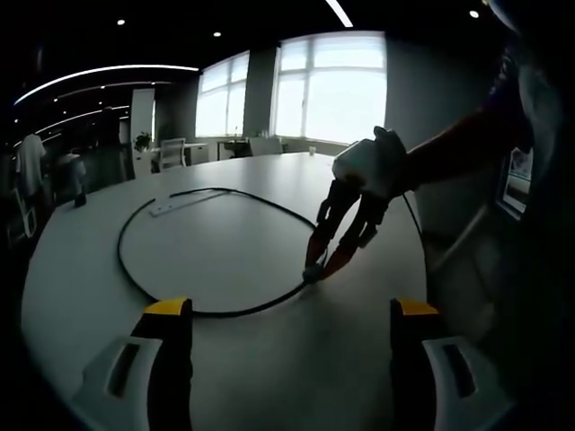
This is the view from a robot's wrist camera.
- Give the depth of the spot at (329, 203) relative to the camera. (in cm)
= 25.9
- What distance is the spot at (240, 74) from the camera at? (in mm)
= 3016
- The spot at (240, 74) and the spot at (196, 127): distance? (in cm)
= 205.6
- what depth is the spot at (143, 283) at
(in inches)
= 7.9
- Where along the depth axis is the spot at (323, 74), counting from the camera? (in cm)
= 217.0
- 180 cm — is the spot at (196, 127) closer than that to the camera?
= No.
